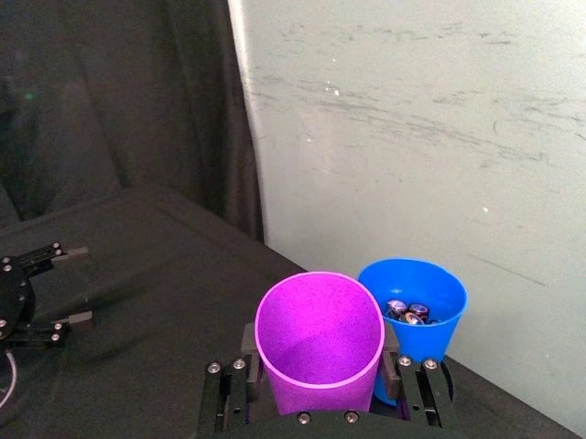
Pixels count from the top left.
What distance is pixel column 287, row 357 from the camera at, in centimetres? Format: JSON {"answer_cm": 17.4}
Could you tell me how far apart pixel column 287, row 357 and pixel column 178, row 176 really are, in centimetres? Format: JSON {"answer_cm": 75.3}
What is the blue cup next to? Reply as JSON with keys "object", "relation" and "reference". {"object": "blue cup", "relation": "next to", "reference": "purple cup"}
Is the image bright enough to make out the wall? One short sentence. Yes, the pale wall is lit well enough to see clearly.
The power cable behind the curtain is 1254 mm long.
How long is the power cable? 1254 mm
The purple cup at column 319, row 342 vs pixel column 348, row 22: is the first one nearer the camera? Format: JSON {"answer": true}
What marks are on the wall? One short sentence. The wall has dark scuffs and scratches, plus a few small light specks.
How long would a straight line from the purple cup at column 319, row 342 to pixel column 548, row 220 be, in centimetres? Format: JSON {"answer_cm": 46.0}
